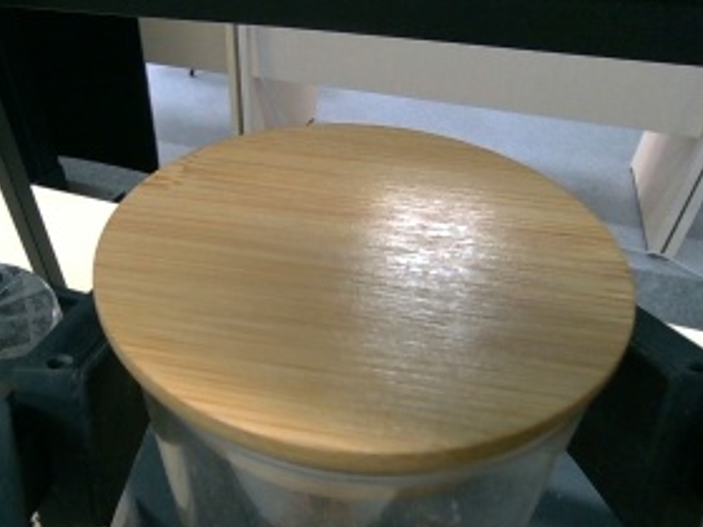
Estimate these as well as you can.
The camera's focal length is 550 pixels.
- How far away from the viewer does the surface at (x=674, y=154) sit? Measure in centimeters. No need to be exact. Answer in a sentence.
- Relative to the camera, the surface at (x=674, y=154) sits at a depth of 149 centimeters.
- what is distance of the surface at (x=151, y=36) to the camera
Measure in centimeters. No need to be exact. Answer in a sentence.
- The depth of the surface at (x=151, y=36) is 155 centimeters.
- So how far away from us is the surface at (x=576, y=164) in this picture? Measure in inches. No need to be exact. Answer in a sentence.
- The range from the camera to the surface at (x=576, y=164) is 77 inches.
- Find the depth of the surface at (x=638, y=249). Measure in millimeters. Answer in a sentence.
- Along the camera's viewing axis, the surface at (x=638, y=249) is 1532 millimeters out.
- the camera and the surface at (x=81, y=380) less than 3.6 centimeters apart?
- Nope.
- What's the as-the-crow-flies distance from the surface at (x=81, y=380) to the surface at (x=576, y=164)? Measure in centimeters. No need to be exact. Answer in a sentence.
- In the real scene, the surface at (x=81, y=380) and the surface at (x=576, y=164) are separated by 208 centimeters, point to point.
